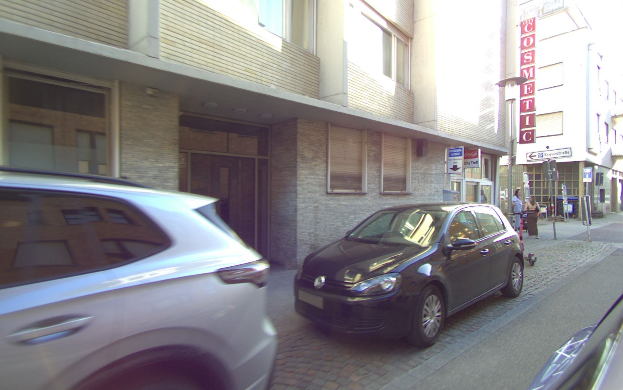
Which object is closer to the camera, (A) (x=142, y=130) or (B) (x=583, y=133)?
(A) (x=142, y=130)

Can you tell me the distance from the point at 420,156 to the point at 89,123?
26.2ft

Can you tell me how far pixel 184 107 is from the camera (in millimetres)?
5985

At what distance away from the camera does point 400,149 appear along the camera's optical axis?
8.96 meters

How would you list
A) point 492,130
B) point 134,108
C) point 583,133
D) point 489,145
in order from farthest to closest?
point 583,133 > point 492,130 > point 489,145 > point 134,108

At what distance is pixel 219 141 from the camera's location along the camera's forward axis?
369 inches

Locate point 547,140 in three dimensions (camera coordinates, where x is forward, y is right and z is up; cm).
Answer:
(2155, 1606, 327)

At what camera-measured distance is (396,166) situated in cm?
886

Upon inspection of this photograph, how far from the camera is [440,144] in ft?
32.4

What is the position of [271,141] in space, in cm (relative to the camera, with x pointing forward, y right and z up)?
(727, -80, 108)

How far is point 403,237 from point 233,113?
3.94m

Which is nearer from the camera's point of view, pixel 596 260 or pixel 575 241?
pixel 596 260

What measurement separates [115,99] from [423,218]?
4.95 m

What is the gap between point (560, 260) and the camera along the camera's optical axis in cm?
768

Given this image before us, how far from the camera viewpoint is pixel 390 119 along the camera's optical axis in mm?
7432

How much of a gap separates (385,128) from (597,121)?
2026cm

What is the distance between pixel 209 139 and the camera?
32.4 feet

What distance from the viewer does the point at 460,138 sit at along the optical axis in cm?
957

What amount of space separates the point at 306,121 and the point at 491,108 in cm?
883

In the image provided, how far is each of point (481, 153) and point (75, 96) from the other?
12.5 meters

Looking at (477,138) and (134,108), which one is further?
(477,138)

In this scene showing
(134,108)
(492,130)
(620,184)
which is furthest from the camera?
(620,184)

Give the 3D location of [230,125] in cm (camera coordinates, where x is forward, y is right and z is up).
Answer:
(880, -211, 173)
